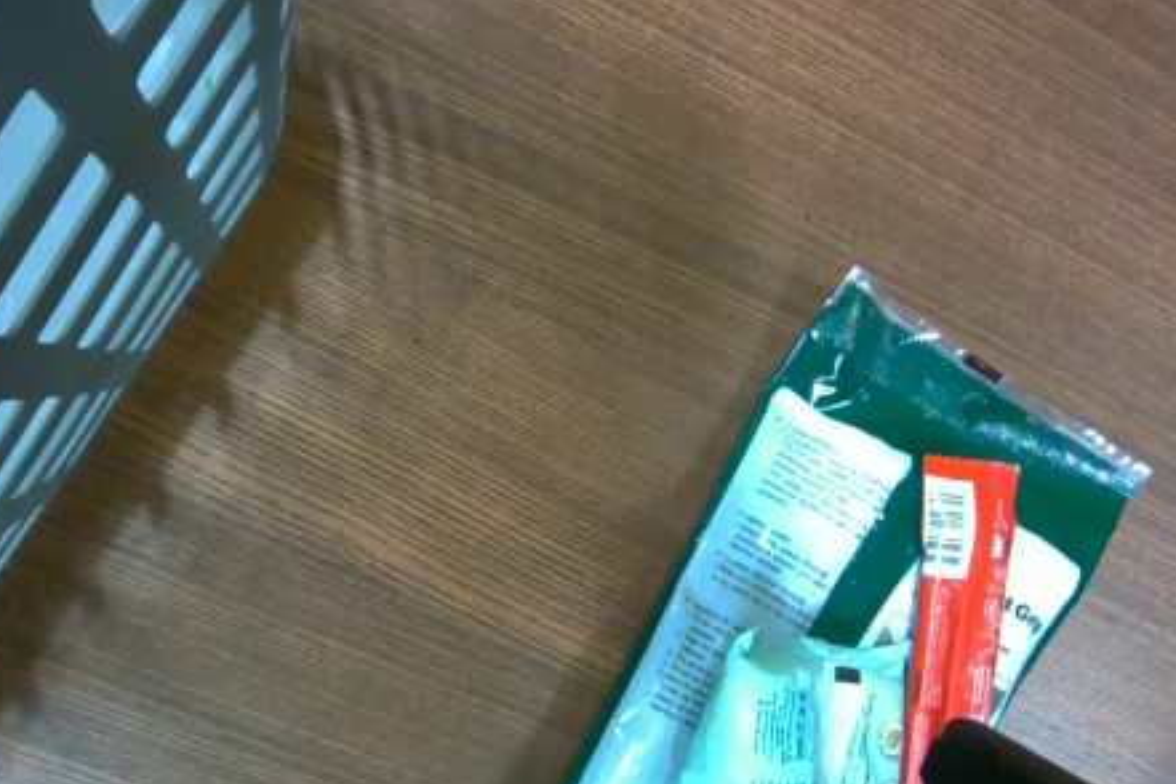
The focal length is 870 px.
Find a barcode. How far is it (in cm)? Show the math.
Position in the image: (948, 494)
Endpoints: (945, 577), (951, 479)
Size in pixels = √((951 - 945)² + (577 - 479)²) = 98 px
Actual size ≈ 3.2 cm
Distance from the camera = focal length · actual size / size in pixels = 870 · 3.2 / 98 = 28.4 cm
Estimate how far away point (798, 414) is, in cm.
28.9
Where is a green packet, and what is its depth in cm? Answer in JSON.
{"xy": [884, 396], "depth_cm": 29.1}
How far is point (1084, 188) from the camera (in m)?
0.308
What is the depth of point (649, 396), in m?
0.294
